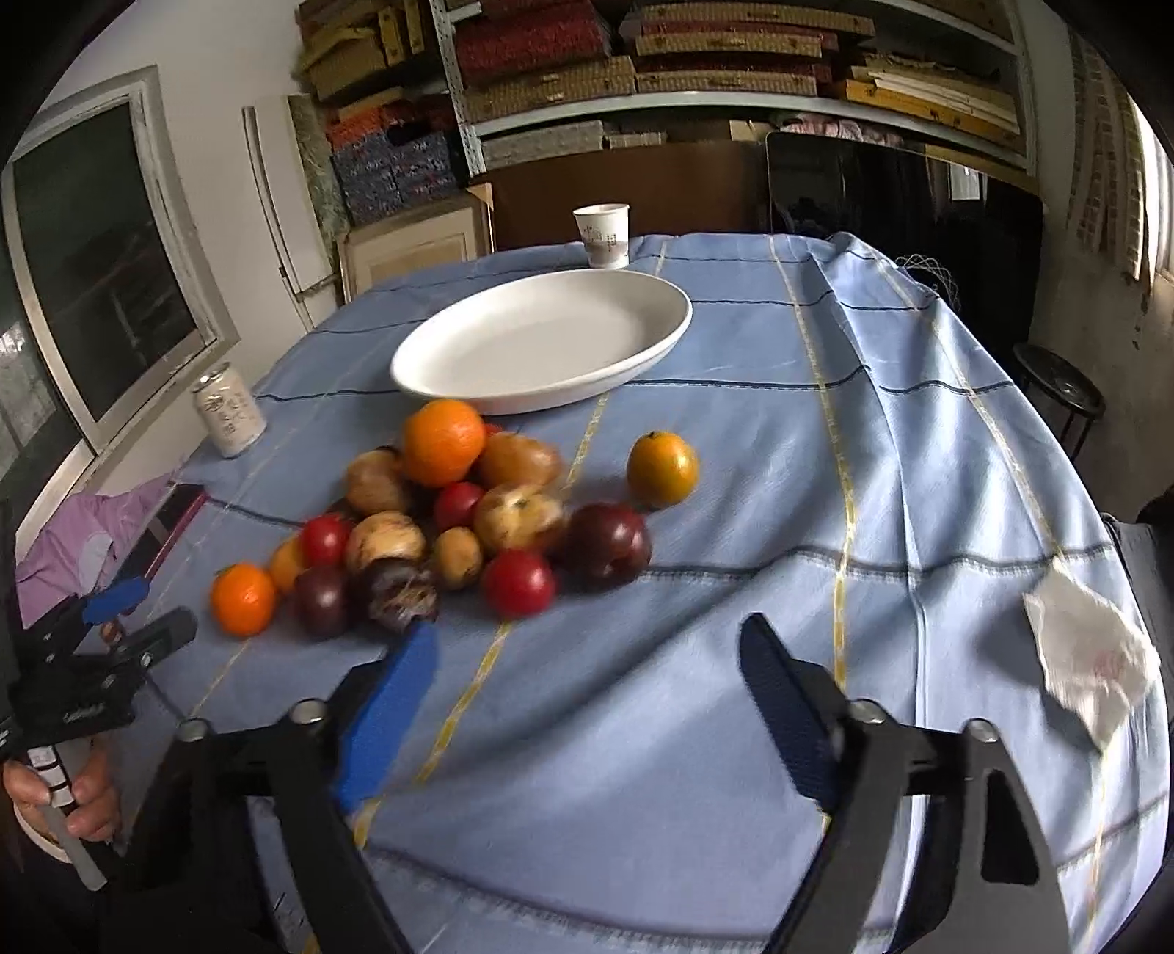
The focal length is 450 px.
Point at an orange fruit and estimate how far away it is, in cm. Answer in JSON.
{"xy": [446, 432], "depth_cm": 21.8}
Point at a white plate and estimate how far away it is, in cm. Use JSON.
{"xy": [556, 339], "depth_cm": 39.1}
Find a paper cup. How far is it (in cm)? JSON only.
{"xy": [601, 223], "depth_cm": 49.8}
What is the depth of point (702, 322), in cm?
39.2
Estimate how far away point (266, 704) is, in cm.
17.1
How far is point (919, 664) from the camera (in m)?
0.145
